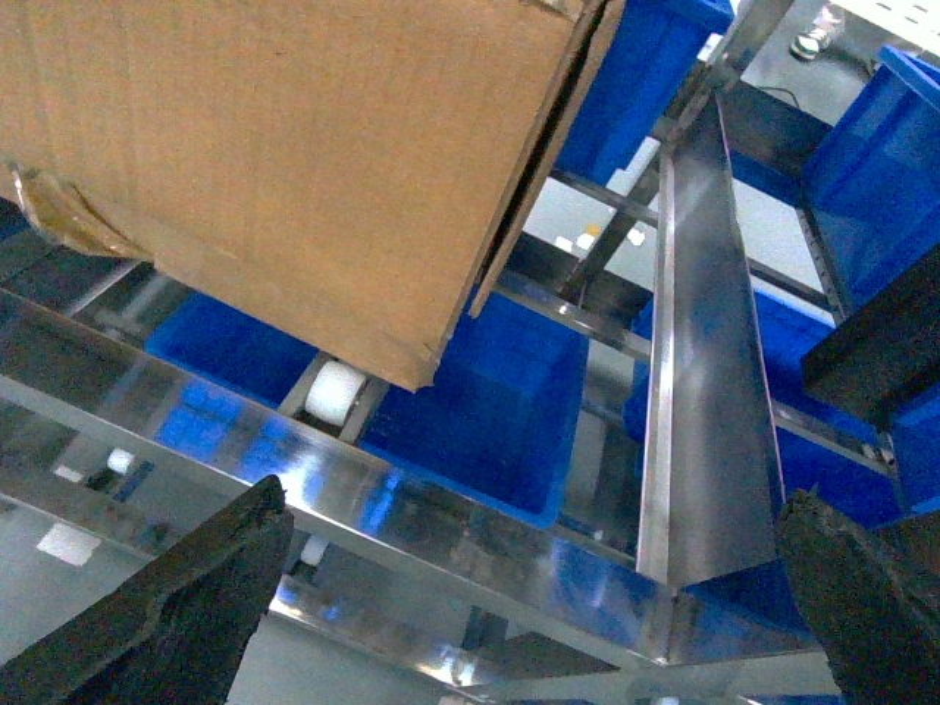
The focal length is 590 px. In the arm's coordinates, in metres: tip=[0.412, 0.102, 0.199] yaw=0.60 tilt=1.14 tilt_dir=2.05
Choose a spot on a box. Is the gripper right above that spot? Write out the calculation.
Box: at (331, 165)
Going straight down, the gripper lands at: (389, 644)
Offset right in the picture ≈ -0.055 m
Offset up in the picture ≈ 0.149 m
Picture right, in the arm's axes = (cos(yaw), sin(yaw)) = (cos(0.60), sin(0.60)) = (0.825, 0.565)
Picture up, in the arm's axes = (-sin(yaw), cos(yaw)) = (-0.565, 0.825)
Move = offset right × picture right + offset up × picture up = -0.055 × (0.825, 0.565) + 0.149 × (-0.565, 0.825) = (-0.130, 0.092) m
Goal = tip + move = (0.412, 0.102) + (-0.130, 0.092) = (0.282, 0.194) m
Length of the move = √((-0.130)² + 0.092²) = 0.159 m
Lined up (within 0.02 m)? 0.159 ≥ 0.02, so no
